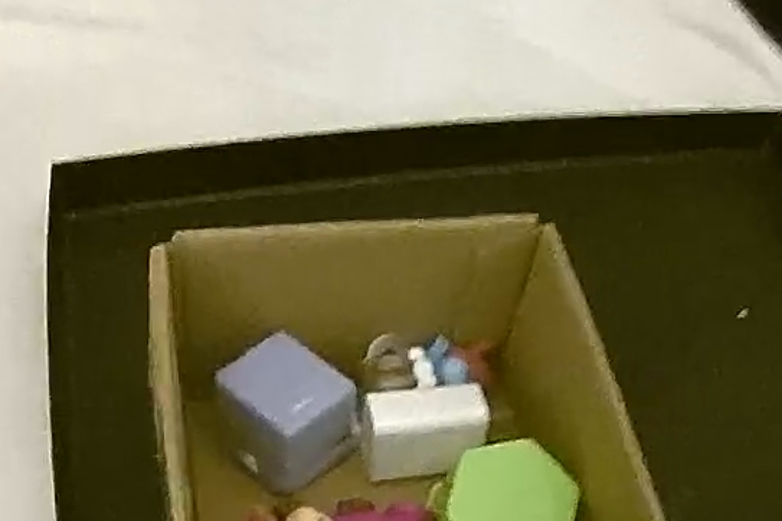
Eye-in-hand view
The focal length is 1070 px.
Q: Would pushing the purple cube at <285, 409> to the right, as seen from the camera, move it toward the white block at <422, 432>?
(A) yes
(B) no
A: (A) yes
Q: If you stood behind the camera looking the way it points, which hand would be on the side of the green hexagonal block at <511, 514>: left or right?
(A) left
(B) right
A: (B) right
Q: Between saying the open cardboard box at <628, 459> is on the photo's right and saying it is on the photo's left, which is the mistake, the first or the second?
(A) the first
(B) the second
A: (B) the second
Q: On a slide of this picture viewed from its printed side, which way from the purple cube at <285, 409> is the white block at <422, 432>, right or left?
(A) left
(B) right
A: (B) right
